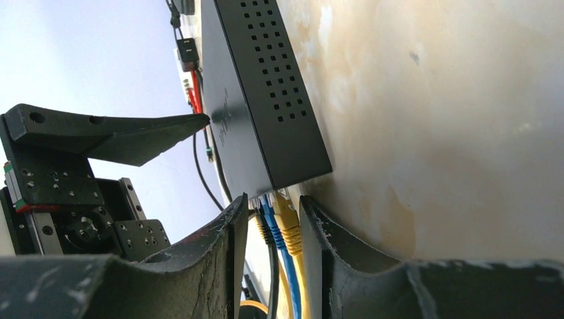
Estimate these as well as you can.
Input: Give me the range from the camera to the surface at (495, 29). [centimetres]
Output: About 4.5 centimetres.
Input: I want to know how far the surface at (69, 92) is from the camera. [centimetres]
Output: It's 66.4 centimetres away.
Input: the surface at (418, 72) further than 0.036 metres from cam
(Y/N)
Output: Y
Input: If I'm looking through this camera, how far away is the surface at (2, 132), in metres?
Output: 0.161 metres or so.
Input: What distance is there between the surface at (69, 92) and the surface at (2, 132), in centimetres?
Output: That's roughly 62.3 centimetres.
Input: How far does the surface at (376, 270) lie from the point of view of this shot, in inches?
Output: It's 2.5 inches away.
